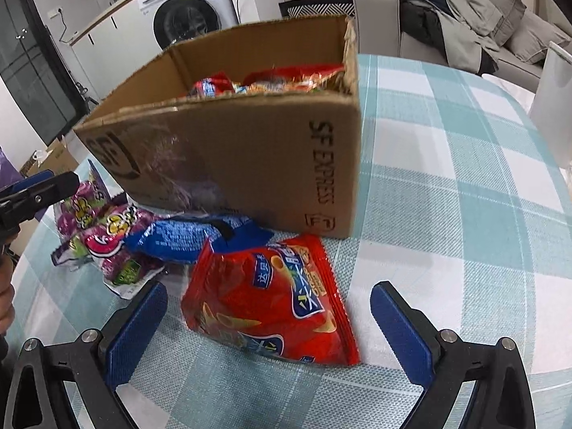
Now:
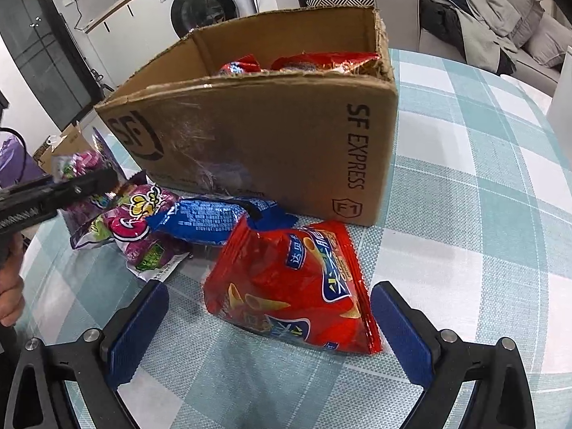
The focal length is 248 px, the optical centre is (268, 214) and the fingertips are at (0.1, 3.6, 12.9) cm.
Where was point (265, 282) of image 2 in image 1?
[233, 302]
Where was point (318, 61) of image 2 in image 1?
[288, 75]
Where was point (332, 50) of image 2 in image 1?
[302, 63]
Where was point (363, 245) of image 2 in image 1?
[339, 258]
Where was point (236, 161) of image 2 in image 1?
[209, 179]
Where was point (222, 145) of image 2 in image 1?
[194, 165]
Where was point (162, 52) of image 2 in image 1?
[139, 69]
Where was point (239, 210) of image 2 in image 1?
[211, 230]
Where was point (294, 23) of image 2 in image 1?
[267, 36]
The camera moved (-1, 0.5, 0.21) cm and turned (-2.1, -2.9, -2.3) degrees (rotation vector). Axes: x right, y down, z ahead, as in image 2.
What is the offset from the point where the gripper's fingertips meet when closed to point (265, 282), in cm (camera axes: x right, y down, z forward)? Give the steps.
Same point in image 1: (233, 302)
Lens distortion: too large to triangulate
Estimated depth ≈ 10.5 cm
Right of the camera = (x - centre x) * depth / focal length = (265 - 268) * 10.5 / 248 = -0.1 cm
Down from the camera = (y - centre y) * depth / focal length = (282 - 214) * 10.5 / 248 = 2.9 cm
Offset = (right, down, depth) - fingertips = (-0.1, 2.9, 10.5) - (0.1, 3.6, 12.9) = (-0.2, -0.7, -2.4) cm
Between the fingers? maybe
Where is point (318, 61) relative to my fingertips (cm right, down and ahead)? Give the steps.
Same point in image 1: (288, 75)
Lens distortion: too large to triangulate
Estimated depth ≈ 15.0 cm
Right of the camera ≈ 3.6 cm
Down from the camera ≈ -10.9 cm
Offset = (right, down, depth) - fingertips = (3.6, -10.9, 15.0) - (0.1, 3.6, 12.9) = (3.5, -14.5, 2.1) cm
Between the fingers? no
